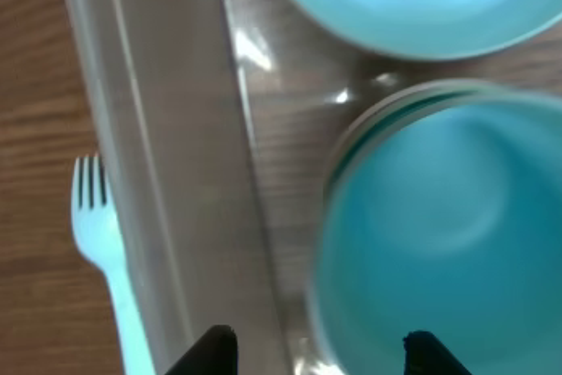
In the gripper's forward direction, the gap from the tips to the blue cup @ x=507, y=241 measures 6.8 cm.
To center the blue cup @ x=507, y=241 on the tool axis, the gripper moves 5.9 cm right and 2.3 cm down.
